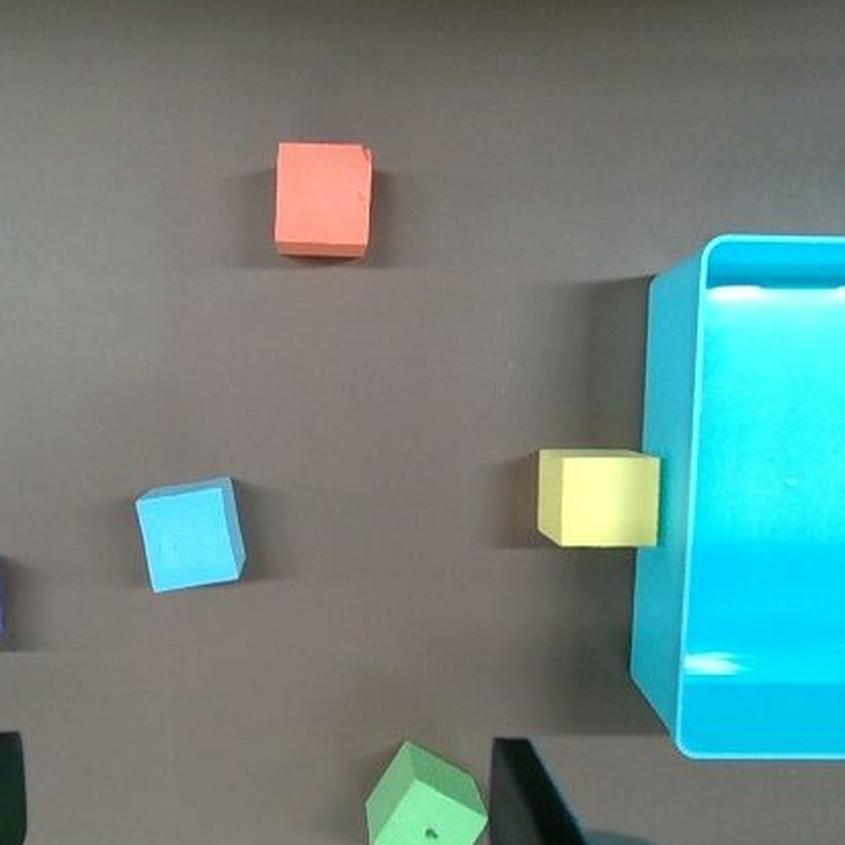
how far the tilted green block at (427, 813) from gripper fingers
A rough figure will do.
429 mm
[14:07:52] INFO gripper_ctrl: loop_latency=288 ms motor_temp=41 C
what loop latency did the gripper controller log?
The logged loop latency was 288 ms.
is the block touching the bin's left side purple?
No, the block by the bin's left side is yellow.
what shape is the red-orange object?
It's a cube.
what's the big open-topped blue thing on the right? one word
Bin
